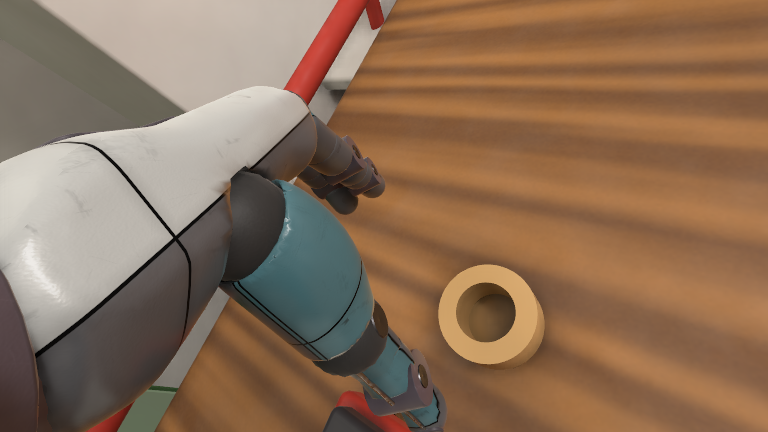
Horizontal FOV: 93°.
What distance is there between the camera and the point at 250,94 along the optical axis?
127 mm

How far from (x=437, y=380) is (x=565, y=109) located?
0.811 ft

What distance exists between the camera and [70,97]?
92.8 centimetres

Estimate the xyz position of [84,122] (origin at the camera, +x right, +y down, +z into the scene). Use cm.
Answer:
(-78.6, -24.5, 95.9)

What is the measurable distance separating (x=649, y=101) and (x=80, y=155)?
13.64 inches

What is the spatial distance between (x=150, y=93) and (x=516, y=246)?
52.2cm

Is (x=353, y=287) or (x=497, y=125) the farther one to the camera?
(x=497, y=125)

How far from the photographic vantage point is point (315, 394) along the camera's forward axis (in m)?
0.311

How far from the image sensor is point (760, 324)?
0.646 feet

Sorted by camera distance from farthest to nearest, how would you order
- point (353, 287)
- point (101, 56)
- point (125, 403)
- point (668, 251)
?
1. point (101, 56)
2. point (668, 251)
3. point (353, 287)
4. point (125, 403)

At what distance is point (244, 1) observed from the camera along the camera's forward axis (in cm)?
55.1

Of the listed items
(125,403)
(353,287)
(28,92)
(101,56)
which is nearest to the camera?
(125,403)

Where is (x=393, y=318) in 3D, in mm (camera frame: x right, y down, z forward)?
(8, 86, 307)

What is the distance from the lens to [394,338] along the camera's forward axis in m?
0.141

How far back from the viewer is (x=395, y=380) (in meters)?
0.141

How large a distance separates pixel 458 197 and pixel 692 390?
0.652 feet

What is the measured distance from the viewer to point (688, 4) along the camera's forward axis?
0.302m

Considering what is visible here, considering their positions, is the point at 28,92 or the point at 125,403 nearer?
the point at 125,403

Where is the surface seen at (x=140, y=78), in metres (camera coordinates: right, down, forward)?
(-0.315, -0.178, 0.472)

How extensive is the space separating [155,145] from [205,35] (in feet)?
1.776

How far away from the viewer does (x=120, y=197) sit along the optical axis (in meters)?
0.069

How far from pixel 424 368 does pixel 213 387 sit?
0.307m

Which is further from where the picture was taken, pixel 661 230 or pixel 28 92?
pixel 28 92
